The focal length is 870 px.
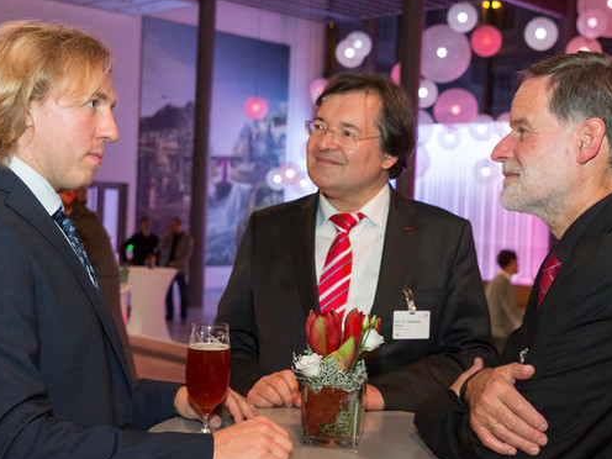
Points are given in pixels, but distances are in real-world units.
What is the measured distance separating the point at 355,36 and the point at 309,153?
8.27m

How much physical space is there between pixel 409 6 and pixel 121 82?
682 centimetres

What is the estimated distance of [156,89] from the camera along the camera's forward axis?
1564 centimetres

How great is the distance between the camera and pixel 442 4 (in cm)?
1408

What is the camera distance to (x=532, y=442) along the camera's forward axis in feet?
4.49

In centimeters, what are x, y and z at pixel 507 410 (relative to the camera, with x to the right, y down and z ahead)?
(33, 29, 140)

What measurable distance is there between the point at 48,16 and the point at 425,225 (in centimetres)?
1308

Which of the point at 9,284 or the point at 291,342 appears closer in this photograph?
the point at 9,284

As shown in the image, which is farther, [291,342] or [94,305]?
[291,342]

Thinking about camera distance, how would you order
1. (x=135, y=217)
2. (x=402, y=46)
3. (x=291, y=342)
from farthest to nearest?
(x=135, y=217)
(x=402, y=46)
(x=291, y=342)

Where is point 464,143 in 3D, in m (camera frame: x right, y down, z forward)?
(3.01, -1.63, 16.40)

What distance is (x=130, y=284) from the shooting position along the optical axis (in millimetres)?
9162

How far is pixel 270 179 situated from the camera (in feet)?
44.0

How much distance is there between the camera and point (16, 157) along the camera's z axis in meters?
1.57

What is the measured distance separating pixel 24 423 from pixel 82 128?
1.74 feet

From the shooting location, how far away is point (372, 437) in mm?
1781

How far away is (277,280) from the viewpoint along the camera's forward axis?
93.4 inches

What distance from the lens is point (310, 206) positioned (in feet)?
8.03

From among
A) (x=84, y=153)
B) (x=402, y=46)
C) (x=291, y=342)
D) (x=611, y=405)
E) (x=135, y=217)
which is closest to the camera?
(x=611, y=405)

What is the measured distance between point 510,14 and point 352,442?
14409 mm

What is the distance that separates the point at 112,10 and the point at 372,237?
13540 mm

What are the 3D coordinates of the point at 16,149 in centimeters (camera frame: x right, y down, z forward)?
(-51, -14, 157)

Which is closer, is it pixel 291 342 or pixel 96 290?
pixel 96 290
